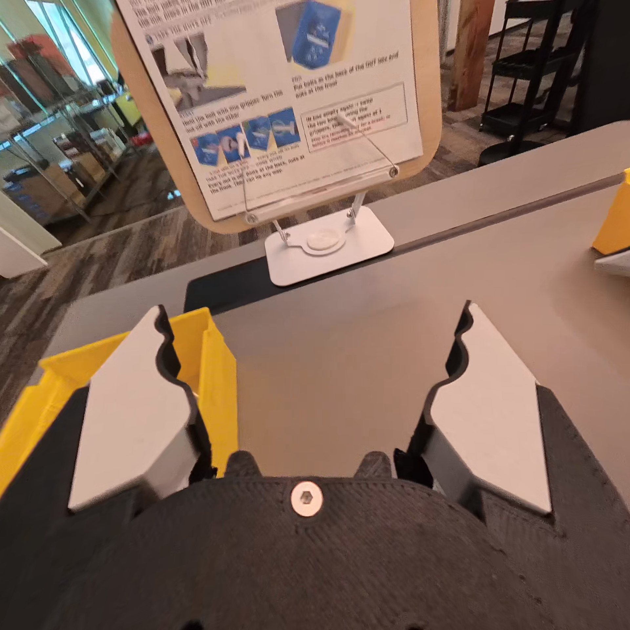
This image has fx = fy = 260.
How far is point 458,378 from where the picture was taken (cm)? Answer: approximately 8 cm
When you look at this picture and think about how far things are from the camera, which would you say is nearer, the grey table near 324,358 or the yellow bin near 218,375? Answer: the yellow bin
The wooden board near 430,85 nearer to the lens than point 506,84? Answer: yes
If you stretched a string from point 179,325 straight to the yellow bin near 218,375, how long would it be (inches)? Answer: approximately 3 in
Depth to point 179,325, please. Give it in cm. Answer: approximately 31 cm
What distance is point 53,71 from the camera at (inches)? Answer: approximately 122 in
